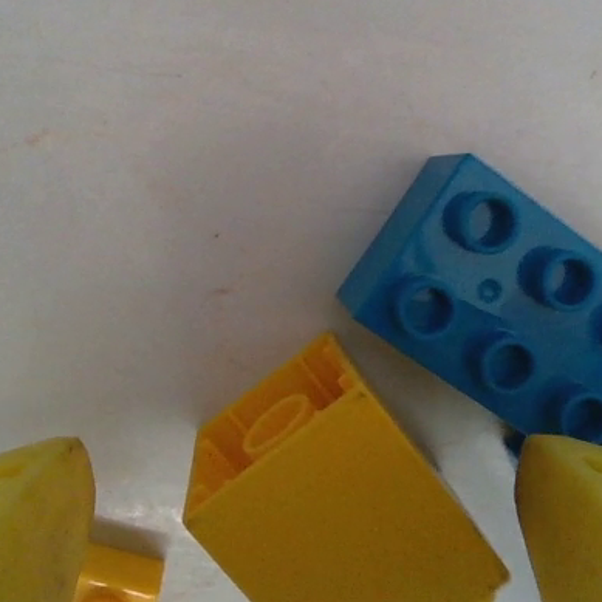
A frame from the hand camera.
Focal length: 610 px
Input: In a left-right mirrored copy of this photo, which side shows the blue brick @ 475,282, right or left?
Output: left
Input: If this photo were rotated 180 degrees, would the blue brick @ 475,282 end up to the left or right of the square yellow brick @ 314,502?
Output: left
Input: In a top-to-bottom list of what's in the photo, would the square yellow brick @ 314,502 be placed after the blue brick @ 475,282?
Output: yes
